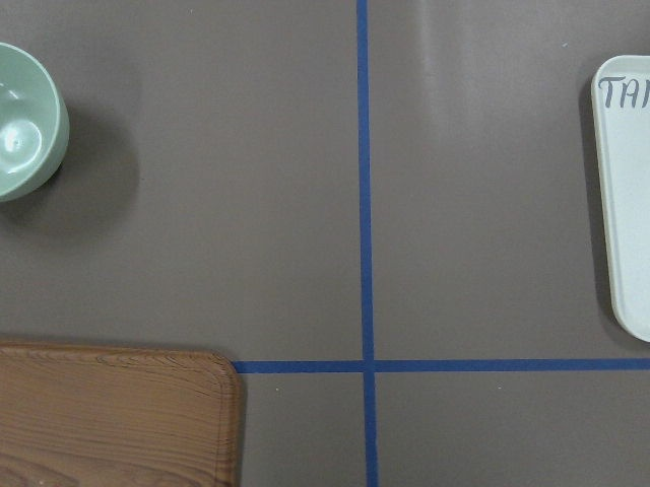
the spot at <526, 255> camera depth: 41.3 cm
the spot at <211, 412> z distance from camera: 38.4 cm
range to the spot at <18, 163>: 41.8 cm
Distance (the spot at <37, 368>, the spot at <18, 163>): 18.0 cm
